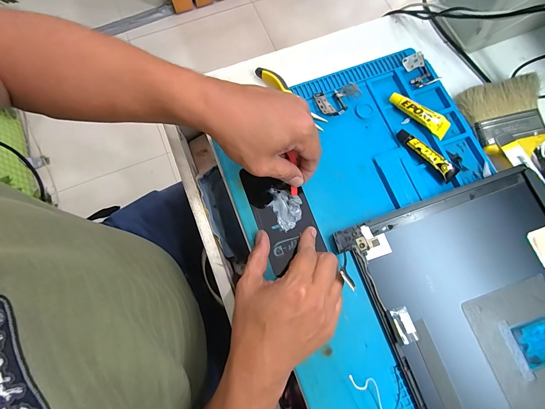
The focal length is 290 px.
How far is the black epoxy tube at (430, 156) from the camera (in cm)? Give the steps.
Edge pixels: (400, 130), (453, 177)
Real span ≈ 9.0 cm
Span in the image = √((453 − 400)² + (177 − 130)²) = 71 px
Distance from the camera = focal length × real span ÷ span in the image = 290 × 9.0 ÷ 71 = 36.8 cm
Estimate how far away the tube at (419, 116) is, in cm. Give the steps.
Edge pixels: (393, 92), (446, 133)
Real span ≈ 8.8 cm
Span in the image = √((446 − 393)² + (133 − 92)²) = 67 px
Distance from the camera = focal length × real span ÷ span in the image = 290 × 8.8 ÷ 67 = 38.1 cm
